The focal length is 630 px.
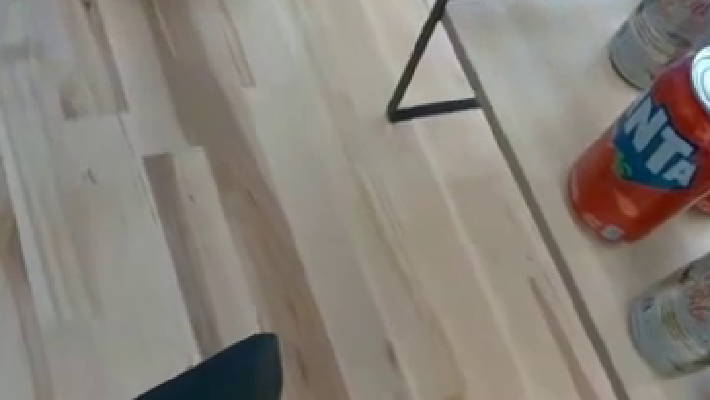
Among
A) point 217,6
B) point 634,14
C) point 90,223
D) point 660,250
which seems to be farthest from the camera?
point 217,6

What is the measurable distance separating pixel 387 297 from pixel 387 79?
0.213 meters

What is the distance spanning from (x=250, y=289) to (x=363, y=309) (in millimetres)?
85

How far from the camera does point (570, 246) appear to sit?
1.232ft

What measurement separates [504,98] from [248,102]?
0.755 ft

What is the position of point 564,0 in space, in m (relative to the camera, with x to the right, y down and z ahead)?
(0.160, -0.152, 0.473)

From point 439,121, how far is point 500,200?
92 millimetres

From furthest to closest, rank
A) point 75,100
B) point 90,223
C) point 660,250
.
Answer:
1. point 75,100
2. point 90,223
3. point 660,250

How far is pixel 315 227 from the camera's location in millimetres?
511

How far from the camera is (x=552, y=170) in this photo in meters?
0.398

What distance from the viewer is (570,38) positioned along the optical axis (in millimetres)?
457

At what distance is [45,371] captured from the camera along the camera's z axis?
42.8 centimetres

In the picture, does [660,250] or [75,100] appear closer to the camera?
[660,250]

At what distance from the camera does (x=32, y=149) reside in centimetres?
49.7

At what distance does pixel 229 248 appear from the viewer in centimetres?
49.1

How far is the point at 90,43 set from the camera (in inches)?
21.61

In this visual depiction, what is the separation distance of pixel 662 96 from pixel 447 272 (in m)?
0.254

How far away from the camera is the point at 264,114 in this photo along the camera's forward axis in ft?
1.808

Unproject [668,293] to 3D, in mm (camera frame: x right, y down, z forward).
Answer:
(174, 51, 325)

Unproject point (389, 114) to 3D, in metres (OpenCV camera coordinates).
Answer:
(0.033, -0.076, 0.571)

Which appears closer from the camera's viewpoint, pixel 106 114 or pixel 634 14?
pixel 634 14

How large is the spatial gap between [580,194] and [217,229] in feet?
0.885

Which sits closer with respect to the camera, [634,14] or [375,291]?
[634,14]
